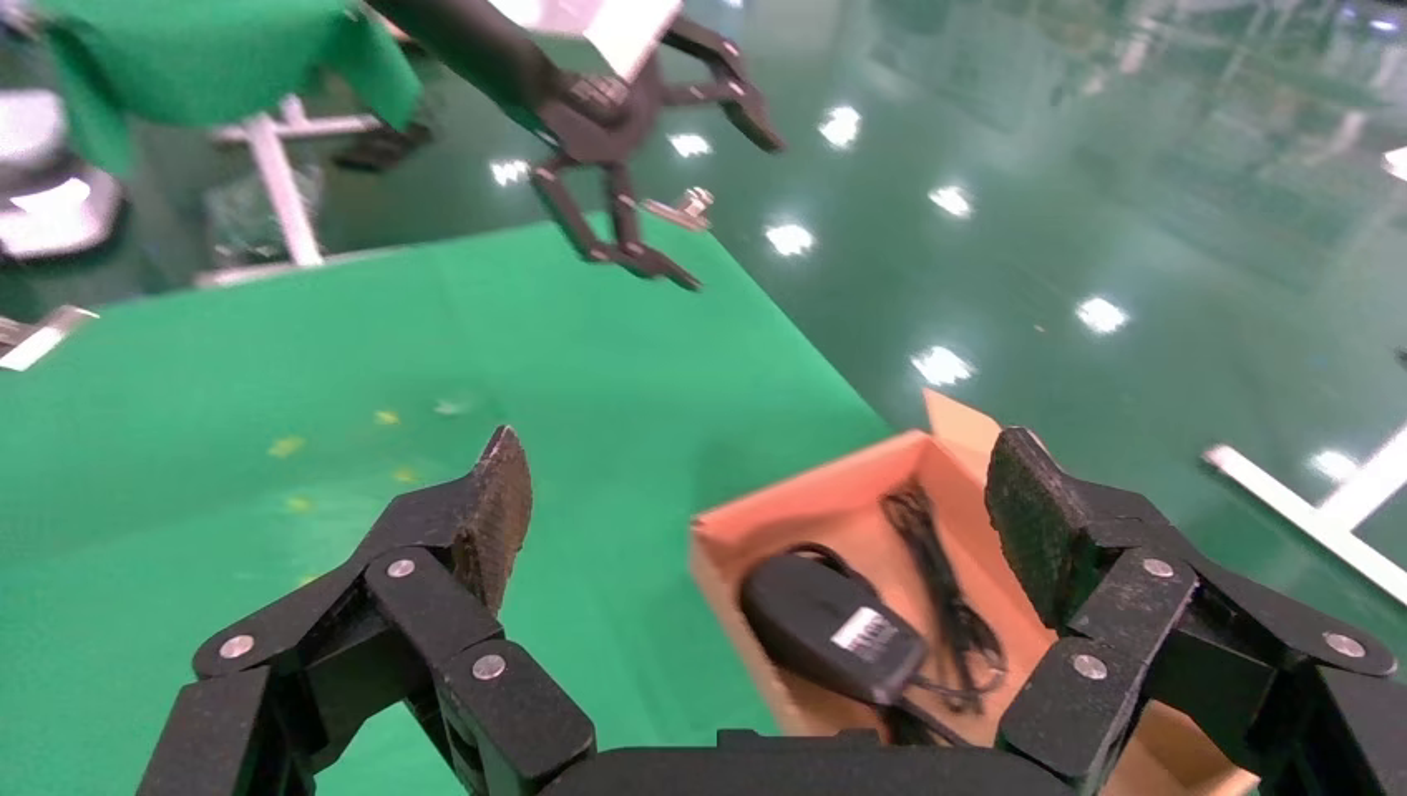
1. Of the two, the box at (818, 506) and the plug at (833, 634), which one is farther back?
The box
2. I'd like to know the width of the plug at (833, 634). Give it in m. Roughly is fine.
0.06 m
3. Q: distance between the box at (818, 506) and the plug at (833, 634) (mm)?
111 mm
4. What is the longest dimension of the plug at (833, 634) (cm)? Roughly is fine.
10 cm
